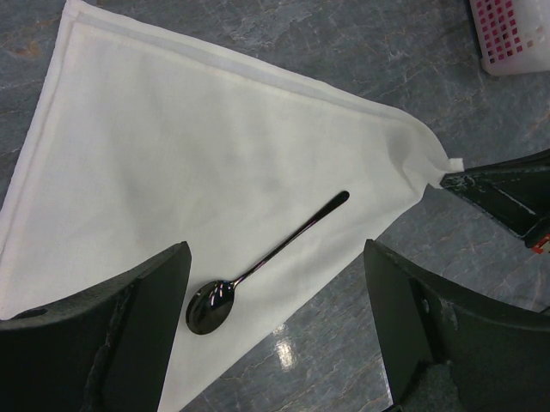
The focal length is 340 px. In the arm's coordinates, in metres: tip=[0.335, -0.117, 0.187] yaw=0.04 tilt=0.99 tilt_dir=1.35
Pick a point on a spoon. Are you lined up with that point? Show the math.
Spoon: at (210, 305)
Spot straight below the gripper: (208, 237)
Offset right in the image ≈ 0.001 m
Offset up in the image ≈ -0.059 m
Image right, in the arm's axes = (cos(yaw), sin(yaw)) = (cos(0.04), sin(0.04)) = (0.999, 0.040)
Image up, in the arm's axes = (-sin(yaw), cos(yaw)) = (-0.040, 0.999)
Move = offset right · image right + offset up · image up = 0.001 · (0.999, 0.040) + (-0.059) · (-0.040, 0.999) = (0.003, -0.059) m
Goal = tip + move = (0.335, -0.117) + (0.003, -0.059) = (0.338, -0.176) m
Distance to move = √(0.003² + (-0.059)²) = 0.059 m
Lined up (within 0.02 m)? 0.059 ≥ 0.02, so no
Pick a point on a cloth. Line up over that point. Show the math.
Cloth: at (168, 137)
Spot straight below the gripper: (208, 237)
Offset right in the image ≈ -0.037 m
Offset up in the image ≈ 0.090 m
Image right, in the arm's axes = (cos(yaw), sin(yaw)) = (cos(0.04), sin(0.04)) = (0.999, 0.040)
Image up, in the arm's axes = (-sin(yaw), cos(yaw)) = (-0.040, 0.999)
Move = offset right · image right + offset up · image up = -0.037 · (0.999, 0.040) + 0.090 · (-0.040, 0.999) = (-0.041, 0.088) m
Goal = tip + move = (0.335, -0.117) + (-0.041, 0.088) = (0.294, -0.029) m
Distance to move = √((-0.041)² + 0.088²) = 0.097 m
Lined up before the move (within 0.02 m)? 0.097 ≥ 0.02, so no
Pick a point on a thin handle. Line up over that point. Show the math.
Thin handle: at (342, 196)
Spot straight below the gripper: (208, 237)
Offset right in the image ≈ 0.144 m
Offset up in the image ≈ 0.042 m
Image right, in the arm's axes = (cos(yaw), sin(yaw)) = (cos(0.04), sin(0.04)) = (0.999, 0.040)
Image up, in the arm's axes = (-sin(yaw), cos(yaw)) = (-0.040, 0.999)
Move = offset right · image right + offset up · image up = 0.144 · (0.999, 0.040) + 0.042 · (-0.040, 0.999) = (0.142, 0.048) m
Goal = tip + move = (0.335, -0.117) + (0.142, 0.048) = (0.477, -0.069) m
Distance to move = √(0.142² + 0.048²) = 0.150 m
Lined up before the move (within 0.02 m)? 0.150 ≥ 0.02, so no
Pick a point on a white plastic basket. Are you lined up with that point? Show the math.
White plastic basket: at (512, 27)
Spot straight below the gripper: (208, 237)
Offset right in the image ≈ 0.345 m
Offset up in the image ≈ 0.246 m
Image right, in the arm's axes = (cos(yaw), sin(yaw)) = (cos(0.04), sin(0.04)) = (0.999, 0.040)
Image up, in the arm's axes = (-sin(yaw), cos(yaw)) = (-0.040, 0.999)
Move = offset right · image right + offset up · image up = 0.345 · (0.999, 0.040) + 0.246 · (-0.040, 0.999) = (0.335, 0.260) m
Goal = tip + move = (0.335, -0.117) + (0.335, 0.260) = (0.670, 0.143) m
Distance to move = √(0.335² + 0.260²) = 0.424 m
Lined up (within 0.02 m)? 0.424 ≥ 0.02, so no
